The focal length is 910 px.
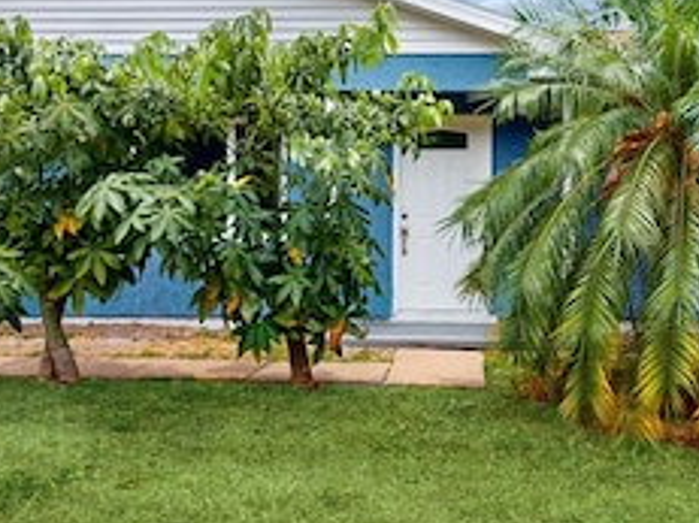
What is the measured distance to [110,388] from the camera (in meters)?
7.84

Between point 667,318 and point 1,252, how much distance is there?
5025 mm

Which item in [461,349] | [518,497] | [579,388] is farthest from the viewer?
[461,349]

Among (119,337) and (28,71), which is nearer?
(28,71)

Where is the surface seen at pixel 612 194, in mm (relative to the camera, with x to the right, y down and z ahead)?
(1859, -470, 6211)

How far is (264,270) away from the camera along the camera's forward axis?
24.4 ft

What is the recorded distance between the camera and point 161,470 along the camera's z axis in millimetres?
5857

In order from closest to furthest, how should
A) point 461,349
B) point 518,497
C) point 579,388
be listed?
point 518,497, point 579,388, point 461,349

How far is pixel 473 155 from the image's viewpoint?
10771 mm

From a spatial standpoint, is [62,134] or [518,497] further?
[62,134]

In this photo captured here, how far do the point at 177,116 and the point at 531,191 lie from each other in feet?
9.54

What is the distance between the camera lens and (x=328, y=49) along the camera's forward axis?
7.23 m

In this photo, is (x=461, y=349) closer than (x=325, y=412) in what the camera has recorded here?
No

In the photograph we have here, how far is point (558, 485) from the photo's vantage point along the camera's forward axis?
5462mm

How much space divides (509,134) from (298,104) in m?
4.09

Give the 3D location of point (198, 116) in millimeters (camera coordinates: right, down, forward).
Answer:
(-1197, -1183, 7422)

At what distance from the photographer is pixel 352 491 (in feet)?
17.7

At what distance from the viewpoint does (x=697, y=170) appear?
609 centimetres

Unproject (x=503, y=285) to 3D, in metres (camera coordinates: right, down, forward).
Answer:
(1.17, 0.18, 6.76)

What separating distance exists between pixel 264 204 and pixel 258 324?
1.08m

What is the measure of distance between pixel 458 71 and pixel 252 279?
13.9ft

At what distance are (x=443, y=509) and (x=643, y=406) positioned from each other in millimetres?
1823

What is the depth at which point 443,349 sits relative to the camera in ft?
32.1
